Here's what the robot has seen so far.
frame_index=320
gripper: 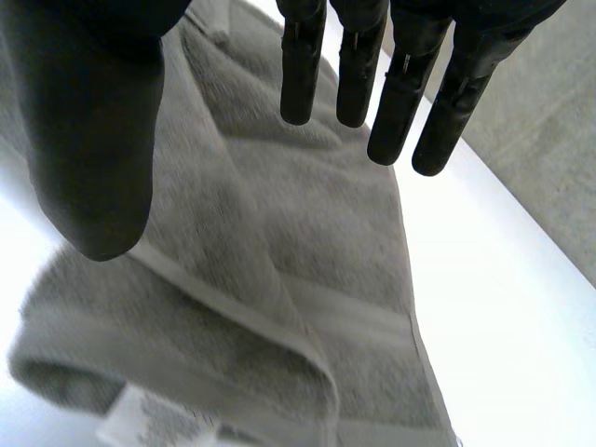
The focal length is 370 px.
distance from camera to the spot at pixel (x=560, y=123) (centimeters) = 57.5
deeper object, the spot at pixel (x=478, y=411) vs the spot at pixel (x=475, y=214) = spot at pixel (x=475, y=214)
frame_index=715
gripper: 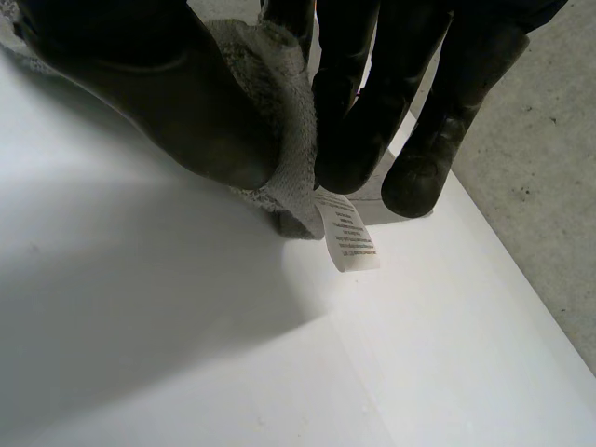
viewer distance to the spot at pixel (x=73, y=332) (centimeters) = 11.2
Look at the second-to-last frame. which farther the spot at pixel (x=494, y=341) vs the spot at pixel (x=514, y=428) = spot at pixel (x=494, y=341)
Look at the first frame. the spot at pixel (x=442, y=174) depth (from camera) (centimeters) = 52.4
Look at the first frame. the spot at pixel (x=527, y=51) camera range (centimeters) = 60.3
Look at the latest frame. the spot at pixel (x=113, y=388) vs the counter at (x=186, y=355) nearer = spot at pixel (x=113, y=388)
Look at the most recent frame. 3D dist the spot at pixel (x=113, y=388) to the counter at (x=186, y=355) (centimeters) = 2.7
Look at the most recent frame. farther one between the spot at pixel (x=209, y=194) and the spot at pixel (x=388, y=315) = spot at pixel (x=388, y=315)
